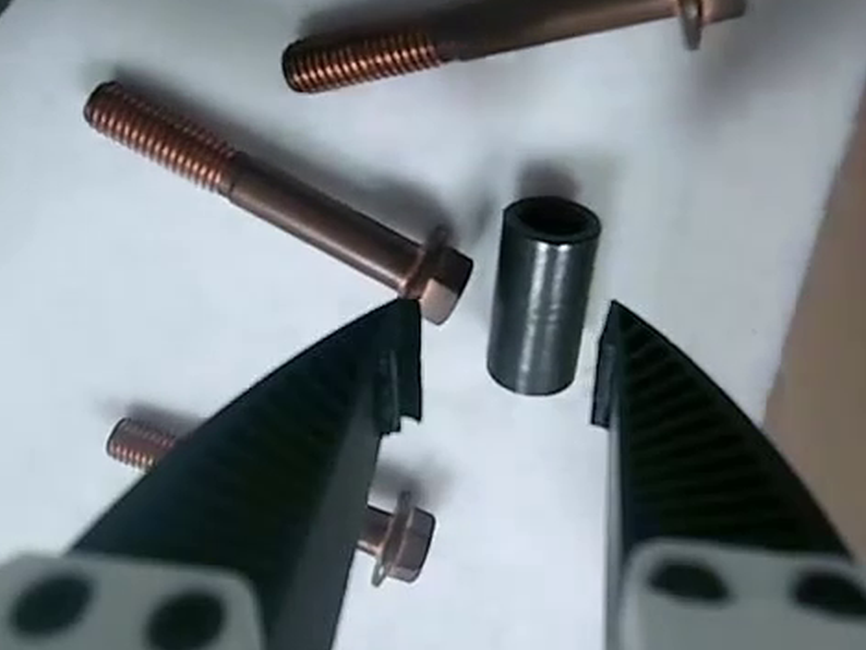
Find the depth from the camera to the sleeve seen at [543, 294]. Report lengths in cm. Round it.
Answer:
Approximately 14 cm.
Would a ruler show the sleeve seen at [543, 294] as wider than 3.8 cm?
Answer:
no
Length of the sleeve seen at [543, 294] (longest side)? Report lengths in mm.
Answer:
Roughly 37 mm at its longest.
